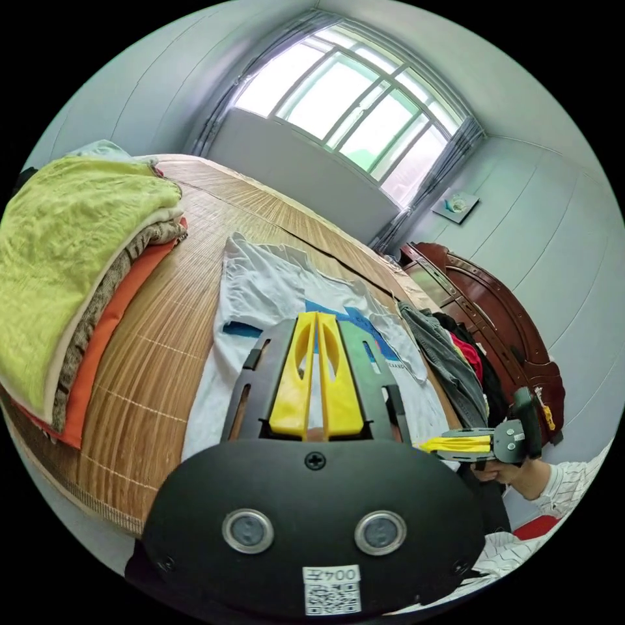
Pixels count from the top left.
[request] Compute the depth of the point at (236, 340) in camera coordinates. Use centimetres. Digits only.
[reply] 30.3
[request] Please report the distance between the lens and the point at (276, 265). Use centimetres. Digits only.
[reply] 56.9
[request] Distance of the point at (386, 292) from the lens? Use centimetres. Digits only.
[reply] 125.6
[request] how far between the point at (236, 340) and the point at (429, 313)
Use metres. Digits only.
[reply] 1.274
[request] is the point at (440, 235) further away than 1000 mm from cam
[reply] Yes
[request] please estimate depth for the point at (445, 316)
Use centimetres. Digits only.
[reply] 135.0
